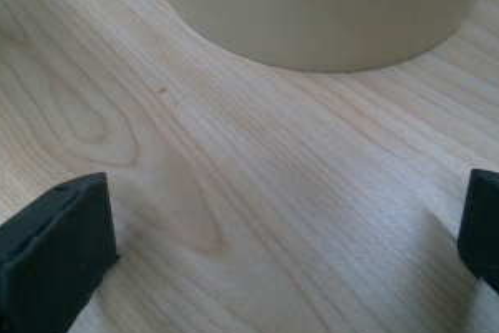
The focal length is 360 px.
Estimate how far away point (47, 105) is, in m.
0.12
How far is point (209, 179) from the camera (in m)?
0.10
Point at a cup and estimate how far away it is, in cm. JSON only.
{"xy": [307, 14], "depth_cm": 10.4}
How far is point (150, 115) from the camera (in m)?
0.12
